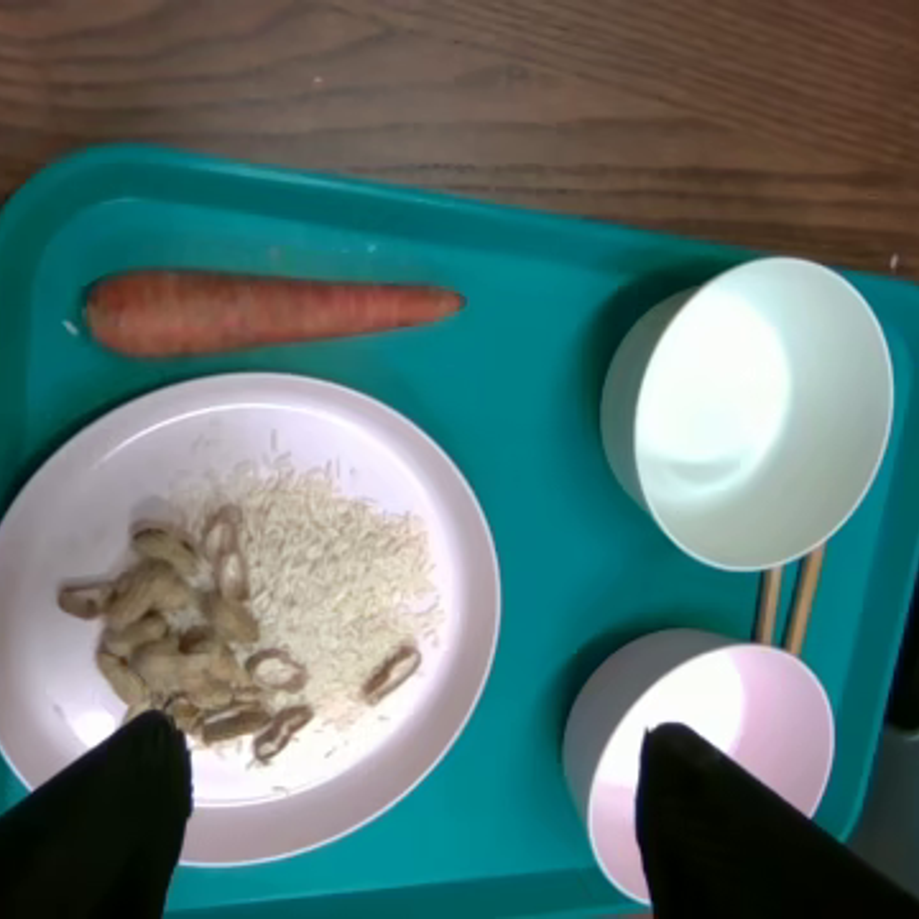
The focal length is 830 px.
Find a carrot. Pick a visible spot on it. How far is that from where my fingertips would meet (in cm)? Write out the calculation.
Where the fingertips would meet: at (408, 755), depth ~ 9.5 cm
Carrot: at (162, 315), depth ~ 25.9 cm
Forward = object depth - fingertip depth = 25.9 - 9.5 = 16.4 cm
Right of the fingertips ~ -7.9 cm
Down from the fingertips ~ -8.0 cm
Total distance = sqrt(forward**2 + right**2 + down**2) = sqrt(16.4**2 + (-7.9)**2 + (-8.0)**2) = 19.9 cm
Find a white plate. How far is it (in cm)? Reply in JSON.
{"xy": [213, 422], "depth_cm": 28.9}
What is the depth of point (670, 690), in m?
0.373
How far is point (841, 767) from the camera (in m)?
0.418
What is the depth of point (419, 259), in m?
0.308
